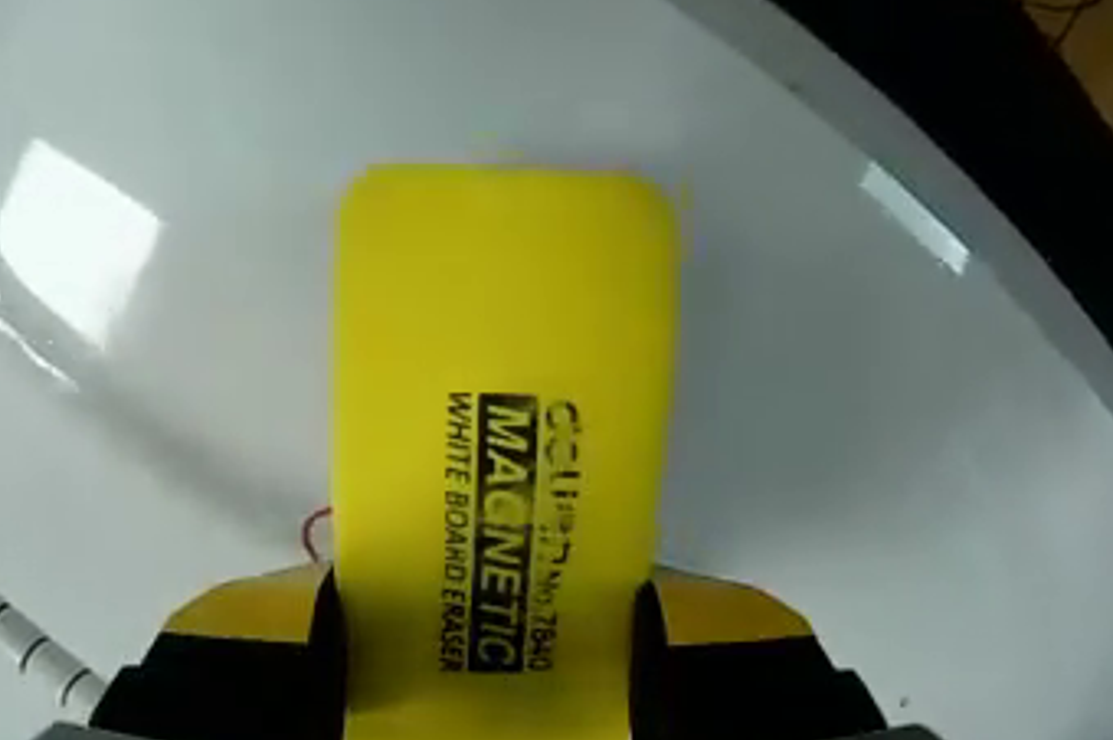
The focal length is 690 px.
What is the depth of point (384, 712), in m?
0.093
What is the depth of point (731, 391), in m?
0.152
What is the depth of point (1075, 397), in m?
0.162
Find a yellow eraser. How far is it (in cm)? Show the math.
Pixel: (505, 296)
Endpoints: (330, 482), (657, 490)
Apparent size = √((657 − 330)² + (490 − 482)²) = 327 px
Physical size ≈ 4.8 cm
Depth = focal length × physical size / apparent size = 690 × 4.8 / 327 = 10.1 cm
